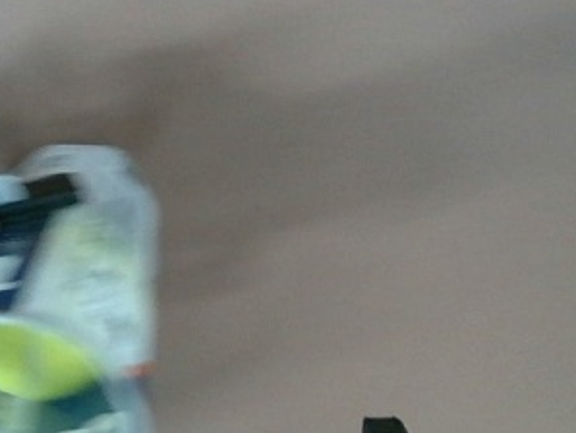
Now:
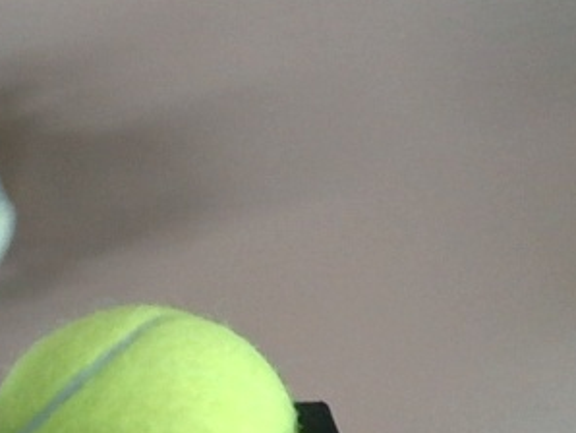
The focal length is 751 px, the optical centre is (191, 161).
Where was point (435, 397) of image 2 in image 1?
out of view
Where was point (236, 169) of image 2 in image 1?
[327, 268]
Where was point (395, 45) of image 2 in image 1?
[499, 150]
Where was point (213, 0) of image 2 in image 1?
[310, 100]
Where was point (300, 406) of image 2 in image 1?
on the gripper
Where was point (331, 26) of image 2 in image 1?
[432, 129]
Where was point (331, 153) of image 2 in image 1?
[427, 257]
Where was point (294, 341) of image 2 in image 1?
out of view
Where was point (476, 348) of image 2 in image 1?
out of view
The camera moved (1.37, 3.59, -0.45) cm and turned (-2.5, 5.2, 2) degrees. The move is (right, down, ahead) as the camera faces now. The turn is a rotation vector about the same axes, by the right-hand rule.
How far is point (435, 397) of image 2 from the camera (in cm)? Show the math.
Same point in image 1: out of view, so can't triangulate
Depth: about 49.6 cm
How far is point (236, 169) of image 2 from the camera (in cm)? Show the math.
Same point in image 1: (327, 268)
Lens distortion: small
With the camera's turn undone = (327, 268) rotated by (2.5, -5.2, -2) degrees = (260, 230)
Shift in y = 230 - 169 = 61 px
Pixels from centre = 230 - 161 = 69 px
Depth = (focal length * move down - pixels from centre * move ahead) / shift = (751 * 3.59 - 69 * (-0.45)) / 61 = (2696.09 - (-31.05)) / 61 = 2727.14 / 61 = 44.7 cm
